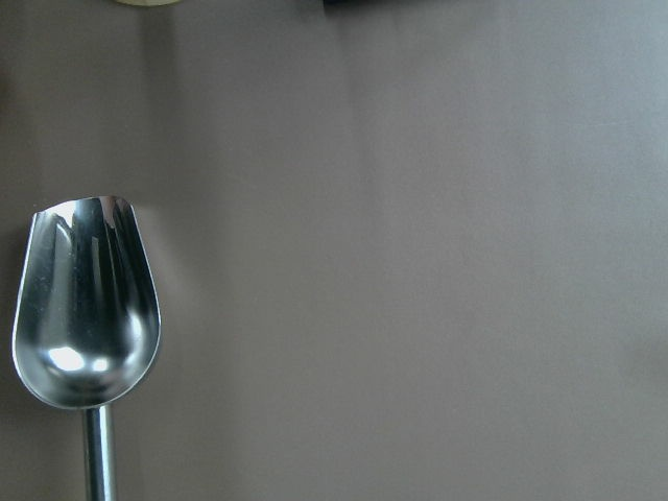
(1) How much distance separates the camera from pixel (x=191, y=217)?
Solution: 14.1 in
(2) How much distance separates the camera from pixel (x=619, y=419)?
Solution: 14.5 in
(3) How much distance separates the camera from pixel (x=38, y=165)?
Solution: 14.0 in
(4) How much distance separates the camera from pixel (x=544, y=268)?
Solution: 14.5 in
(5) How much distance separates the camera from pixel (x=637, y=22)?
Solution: 14.8 in
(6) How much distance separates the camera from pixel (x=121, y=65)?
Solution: 14.1 in
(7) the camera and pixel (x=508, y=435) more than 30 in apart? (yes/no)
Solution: no
